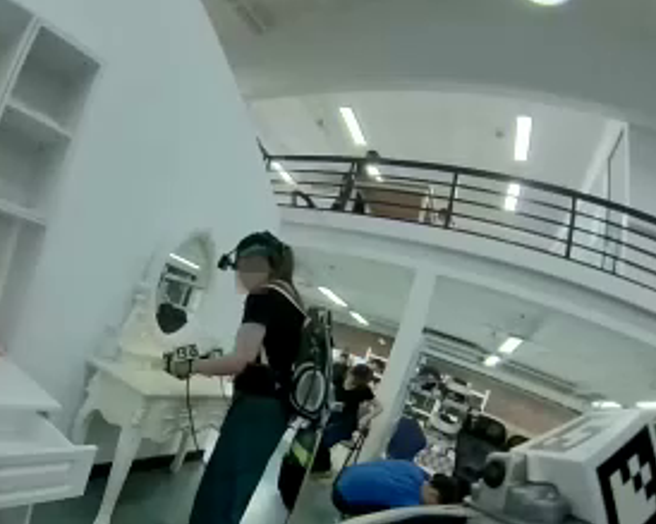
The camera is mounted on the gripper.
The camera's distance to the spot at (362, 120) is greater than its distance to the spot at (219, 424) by 3.60 metres.
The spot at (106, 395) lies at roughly 1.34 metres from the camera.
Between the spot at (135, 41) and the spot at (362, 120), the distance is 4.20 metres.
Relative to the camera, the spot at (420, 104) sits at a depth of 4.84 metres.
